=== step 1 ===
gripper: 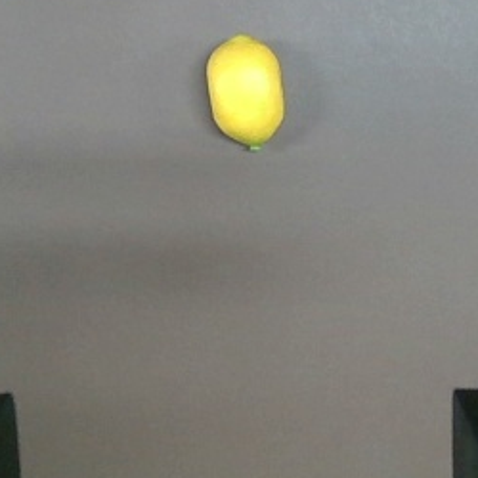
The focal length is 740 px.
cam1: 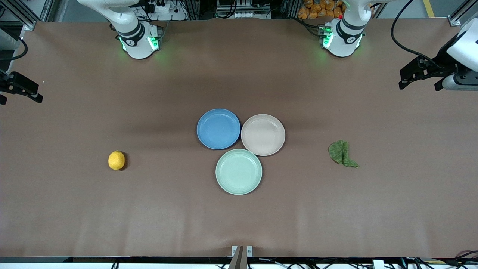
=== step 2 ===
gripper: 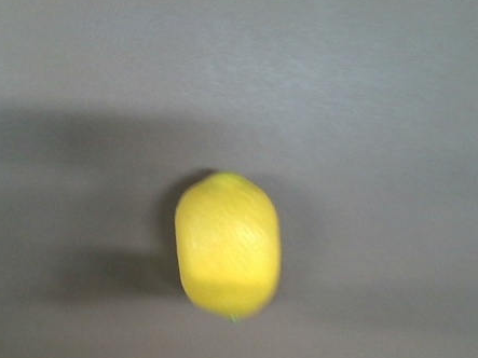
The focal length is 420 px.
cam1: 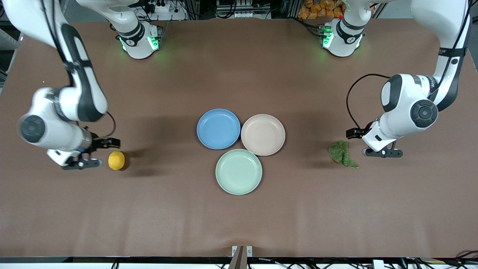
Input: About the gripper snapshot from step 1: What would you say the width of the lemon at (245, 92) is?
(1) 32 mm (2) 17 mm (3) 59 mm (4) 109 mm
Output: 3
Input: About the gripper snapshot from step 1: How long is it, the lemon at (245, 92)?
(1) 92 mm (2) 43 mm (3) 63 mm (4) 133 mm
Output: 1
